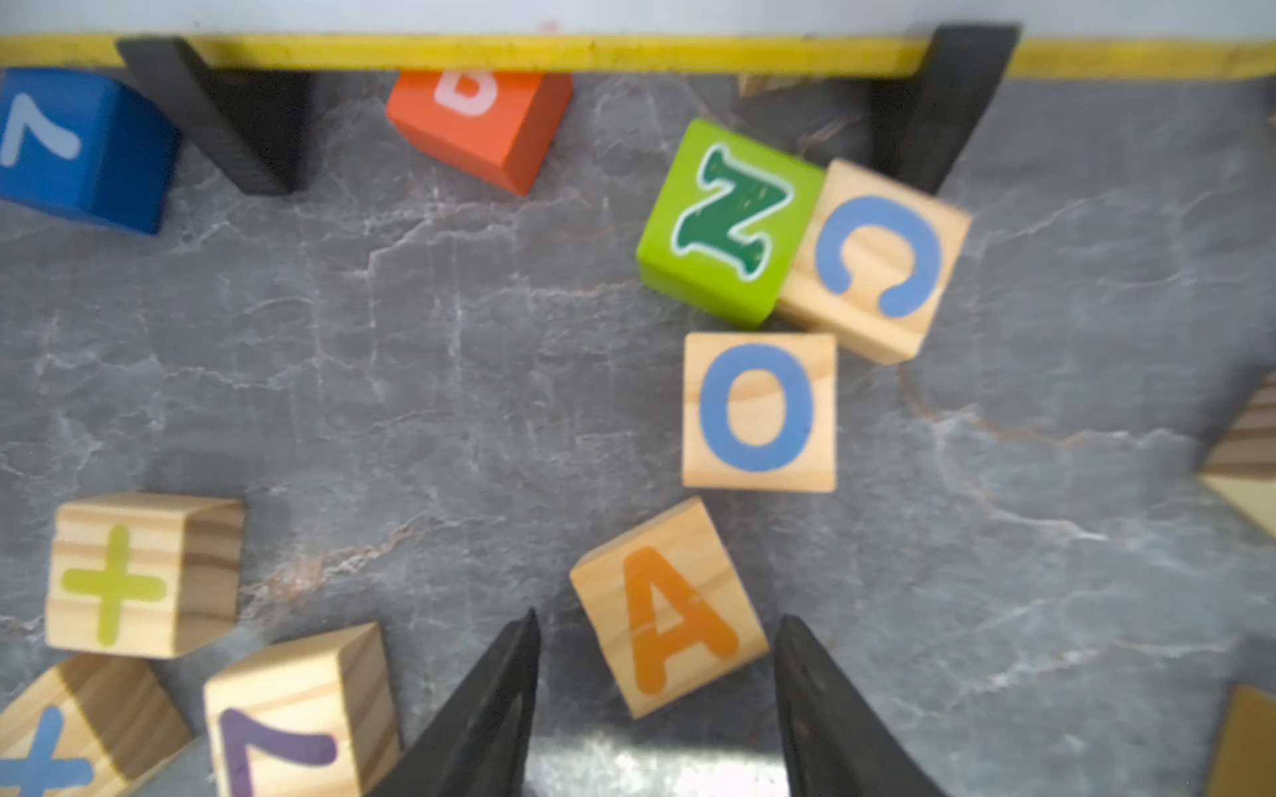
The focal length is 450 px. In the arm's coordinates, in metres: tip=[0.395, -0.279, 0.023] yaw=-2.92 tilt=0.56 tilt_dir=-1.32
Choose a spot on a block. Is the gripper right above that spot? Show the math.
Block: pixel (667, 607)
Spot straight below the gripper: (643, 645)
Error right in the picture ≈ 0.005 m
Error up in the picture ≈ 0.010 m
Picture right, in the arm's axes = (cos(yaw), sin(yaw)) = (cos(-2.92), sin(-2.92)) = (-0.976, -0.220)
Picture up, in the arm's axes = (-sin(yaw), cos(yaw)) = (0.220, -0.976)
Move = error right × picture right + error up × picture up = 0.005 × (-0.976, -0.220) + 0.010 × (0.220, -0.976) = (-0.003, -0.011) m
Goal = tip + move = (0.395, -0.279) + (-0.003, -0.011) = (0.392, -0.290) m
Distance to move = √((-0.003)² + (-0.011)²) = 0.011 m
Lined up (within 0.02 m)? 0.011 < 0.02, so yes
